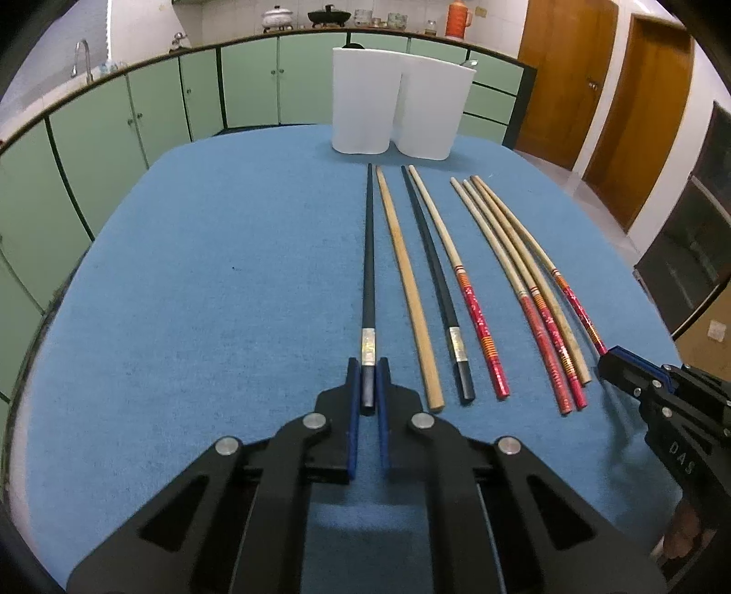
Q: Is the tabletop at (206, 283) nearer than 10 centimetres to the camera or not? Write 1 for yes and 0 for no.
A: 0
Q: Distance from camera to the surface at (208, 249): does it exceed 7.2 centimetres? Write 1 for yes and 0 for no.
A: 1
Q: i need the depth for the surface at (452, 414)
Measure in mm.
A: 119 millimetres.
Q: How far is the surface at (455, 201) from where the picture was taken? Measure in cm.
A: 23.5 centimetres.
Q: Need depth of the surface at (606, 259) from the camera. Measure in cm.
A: 21.8 centimetres.
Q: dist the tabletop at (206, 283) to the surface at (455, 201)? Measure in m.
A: 0.212 metres.
